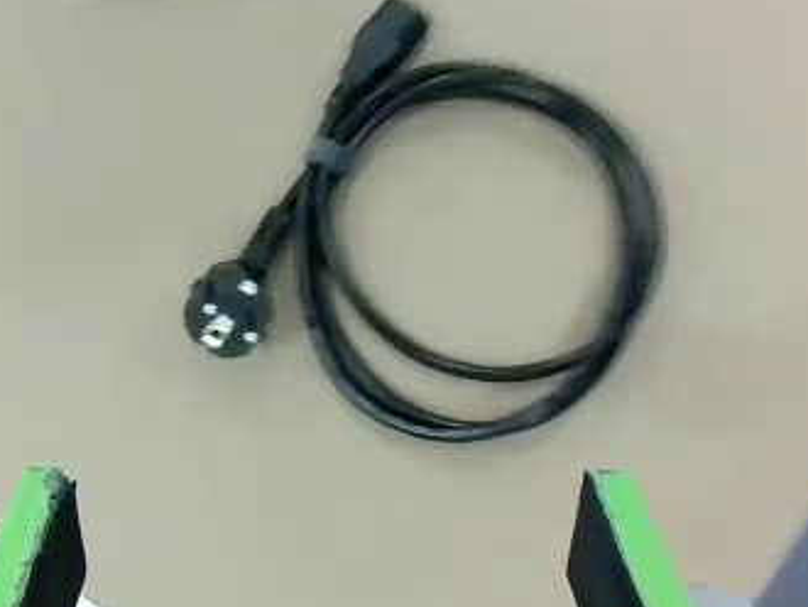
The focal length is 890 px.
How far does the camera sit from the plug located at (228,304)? Somewhere near 34.9 centimetres.
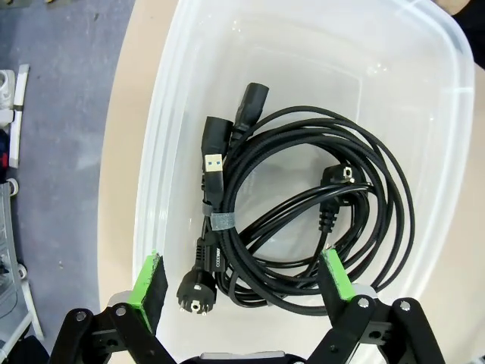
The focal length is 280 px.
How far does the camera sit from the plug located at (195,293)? Somewhere near 22.6 centimetres.
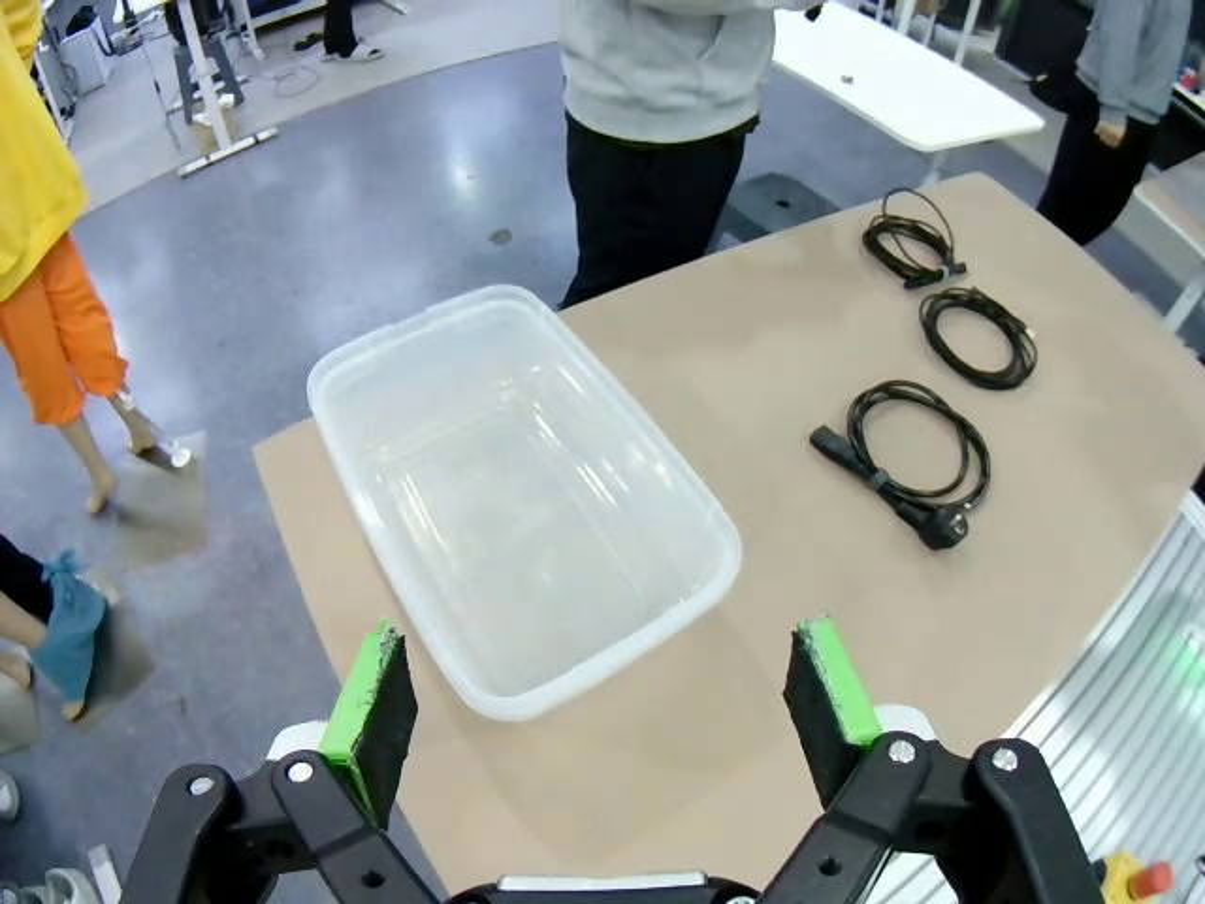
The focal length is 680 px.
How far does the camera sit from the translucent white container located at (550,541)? Somewhere near 56.2 centimetres.
